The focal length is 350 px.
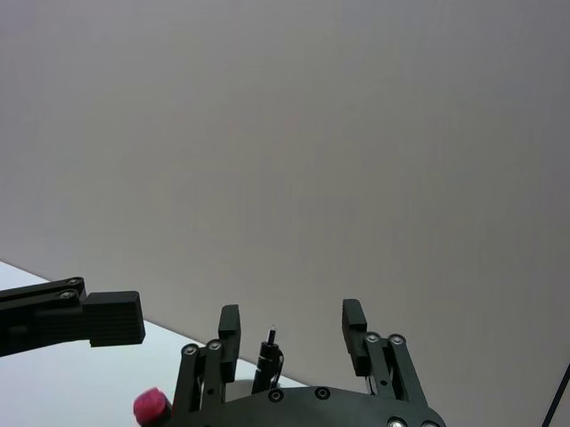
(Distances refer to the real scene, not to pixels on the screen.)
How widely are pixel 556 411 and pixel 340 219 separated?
23.8cm

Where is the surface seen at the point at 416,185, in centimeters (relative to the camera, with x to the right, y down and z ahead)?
(11.2, -2.4, 29.3)

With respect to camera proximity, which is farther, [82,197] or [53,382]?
[82,197]

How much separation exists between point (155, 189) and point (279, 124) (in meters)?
0.171

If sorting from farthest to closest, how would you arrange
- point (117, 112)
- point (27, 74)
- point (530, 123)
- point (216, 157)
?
point (27, 74)
point (117, 112)
point (216, 157)
point (530, 123)

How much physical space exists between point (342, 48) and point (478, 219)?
0.590ft

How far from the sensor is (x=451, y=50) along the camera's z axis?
10.33 inches

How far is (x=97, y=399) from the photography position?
330mm

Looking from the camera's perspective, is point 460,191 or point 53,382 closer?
point 460,191

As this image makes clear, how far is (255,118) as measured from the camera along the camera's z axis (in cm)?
33.7

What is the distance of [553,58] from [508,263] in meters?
0.153

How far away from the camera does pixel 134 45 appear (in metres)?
0.372

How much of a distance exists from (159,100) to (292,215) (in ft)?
0.624

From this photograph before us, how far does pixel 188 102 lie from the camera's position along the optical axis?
362 millimetres

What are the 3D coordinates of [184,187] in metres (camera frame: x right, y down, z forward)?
(-0.108, -0.030, 0.388)

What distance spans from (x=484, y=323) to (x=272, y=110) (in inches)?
10.41

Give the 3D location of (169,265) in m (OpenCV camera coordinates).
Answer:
(-0.135, 0.062, 0.421)

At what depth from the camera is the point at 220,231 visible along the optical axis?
381mm

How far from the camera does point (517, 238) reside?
0.273 m

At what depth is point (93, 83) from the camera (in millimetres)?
404

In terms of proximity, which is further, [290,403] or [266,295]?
[266,295]

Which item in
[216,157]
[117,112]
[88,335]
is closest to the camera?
[88,335]

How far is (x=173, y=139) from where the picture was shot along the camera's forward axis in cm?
38.0
